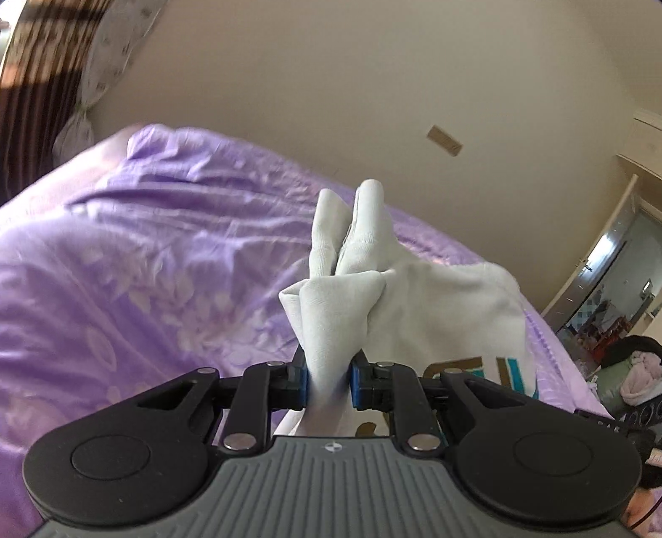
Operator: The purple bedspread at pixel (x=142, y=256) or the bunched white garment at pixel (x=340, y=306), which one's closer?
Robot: The bunched white garment.
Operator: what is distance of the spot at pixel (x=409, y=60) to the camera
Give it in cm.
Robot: Roughly 143.3 centimeters.
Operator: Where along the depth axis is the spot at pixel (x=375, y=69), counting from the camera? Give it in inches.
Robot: Roughly 57.1 inches.
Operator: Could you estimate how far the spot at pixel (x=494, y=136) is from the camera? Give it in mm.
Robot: Roughly 1698 millimeters.
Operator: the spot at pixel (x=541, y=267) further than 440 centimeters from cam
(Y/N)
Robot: N.
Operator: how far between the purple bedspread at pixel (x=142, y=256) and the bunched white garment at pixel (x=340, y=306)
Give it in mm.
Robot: Roughly 316 millimeters.
